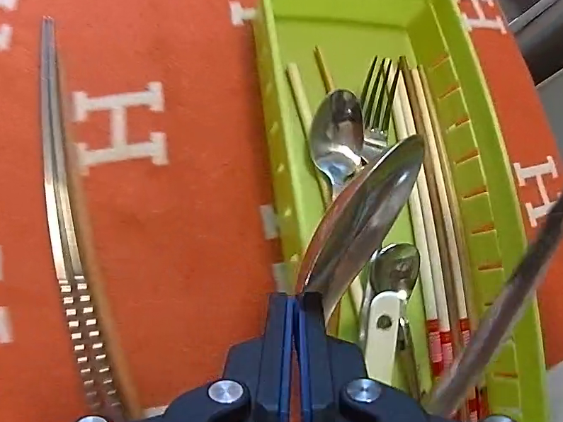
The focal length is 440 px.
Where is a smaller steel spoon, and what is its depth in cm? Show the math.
Location: (340, 134)
Edges: (309, 143), (363, 143)
Apparent size = 363 - 309 = 54 px
Real size ~ 2.7 cm
Distance = focal length * real size / apparent size = 440 * 2.7 / 54 = 22.0 cm
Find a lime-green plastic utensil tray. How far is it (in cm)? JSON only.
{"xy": [491, 137], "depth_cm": 21.3}
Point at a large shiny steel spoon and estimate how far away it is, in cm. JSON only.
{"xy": [365, 215], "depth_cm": 12.5}
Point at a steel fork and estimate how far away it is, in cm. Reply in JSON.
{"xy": [379, 94], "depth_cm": 24.4}
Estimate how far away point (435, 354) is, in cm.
20.9
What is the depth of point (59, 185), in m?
0.182
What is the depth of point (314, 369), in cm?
8.7
